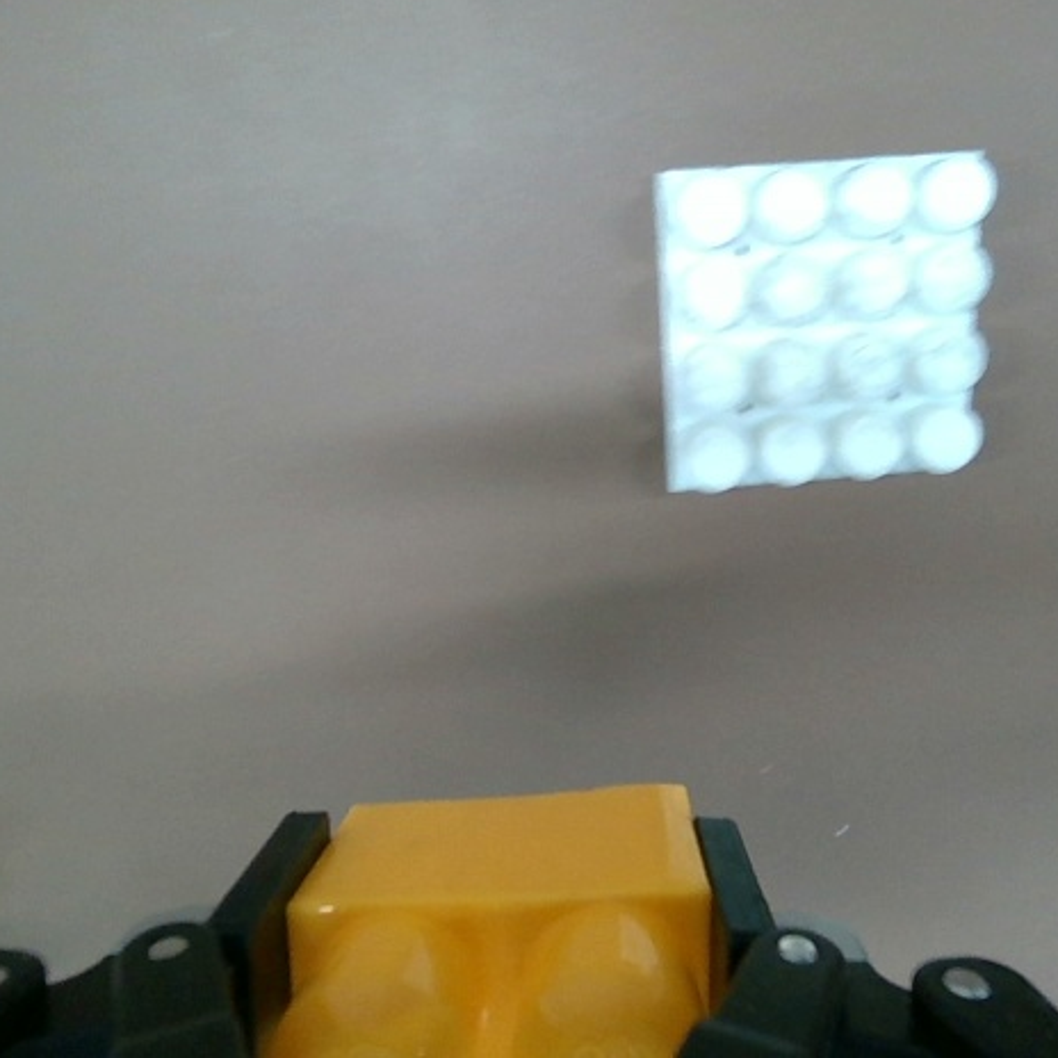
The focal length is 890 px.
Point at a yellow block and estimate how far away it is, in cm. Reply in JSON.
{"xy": [530, 926], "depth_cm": 12.6}
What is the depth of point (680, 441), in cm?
36.8
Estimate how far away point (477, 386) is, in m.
0.364
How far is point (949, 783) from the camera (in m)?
0.430
